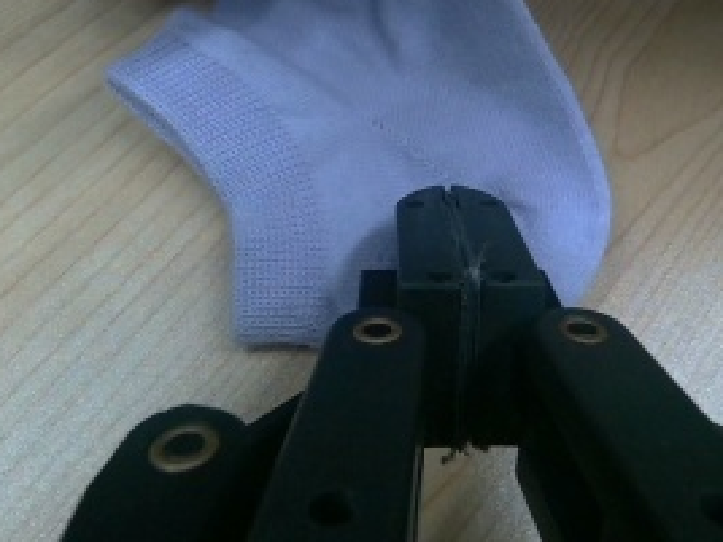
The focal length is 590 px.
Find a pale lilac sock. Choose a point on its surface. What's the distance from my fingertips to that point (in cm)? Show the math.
Where the fingertips would meet: at (441, 257), depth: about 11.4 cm
Pale lilac sock: at (360, 84), depth: about 11.9 cm
Forward = object depth - fingertip depth = 11.9 - 11.4 = 0.5 cm
Right of the fingertips: about -1.6 cm
Down from the fingertips: about -3.5 cm
Straight-line distance = sqrt(forward^2 + right^2 + down^2) = sqrt(0.5^2 + (-1.6)^2 + (-3.5)^2) = 3.9 cm
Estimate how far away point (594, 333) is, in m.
0.072
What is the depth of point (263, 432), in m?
0.062
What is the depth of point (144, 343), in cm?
10.9
